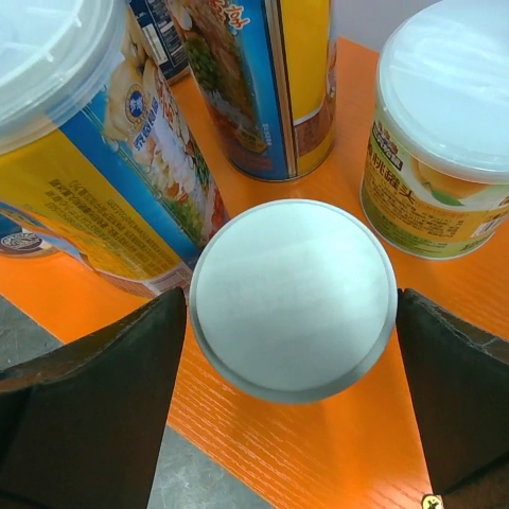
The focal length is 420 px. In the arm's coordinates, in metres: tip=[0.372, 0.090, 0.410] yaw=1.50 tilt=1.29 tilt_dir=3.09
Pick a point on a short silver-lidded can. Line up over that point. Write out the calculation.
Short silver-lidded can: pixel (293, 280)
Spot straight below the gripper: (289, 302)
Offset right in the picture ≈ 0.003 m
Offset up in the picture ≈ 0.001 m
Picture right, in the arm's axes = (cos(yaw), sin(yaw)) = (cos(1.50), sin(1.50)) = (0.071, 0.997)
Picture up, in the arm's axes = (-sin(yaw), cos(yaw)) = (-0.997, 0.071)
Move = offset right · picture right + offset up · picture up = 0.003 · (0.071, 0.997) + 0.001 · (-0.997, 0.071) = (-0.001, 0.003) m
Target = tip + move = (0.372, 0.090) + (-0.001, 0.003) = (0.371, 0.093) m
Length of the move = √((-0.001)² + 0.003²) = 0.003 m
Already lined up (within 0.02 m)? 0.003 < 0.02, so yes
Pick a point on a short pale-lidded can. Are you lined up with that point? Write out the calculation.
Short pale-lidded can: pixel (486, 127)
Spot straight below the gripper: (289, 302)
Offset right in the picture ≈ 0.065 m
Offset up in the picture ≈ 0.046 m
Picture right, in the arm's axes = (cos(yaw), sin(yaw)) = (cos(1.50), sin(1.50)) = (0.071, 0.997)
Picture up, in the arm's axes = (-sin(yaw), cos(yaw)) = (-0.997, 0.071)
Move = offset right · picture right + offset up · picture up = 0.065 · (0.071, 0.997) + 0.046 · (-0.997, 0.071) = (-0.041, 0.068) m
Target = tip + move = (0.372, 0.090) + (-0.041, 0.068) = (0.331, 0.158) m
Length of the move = √((-0.041)² + 0.068²) = 0.079 m
Lined up (within 0.02 m)? 0.079 ≥ 0.02, so no
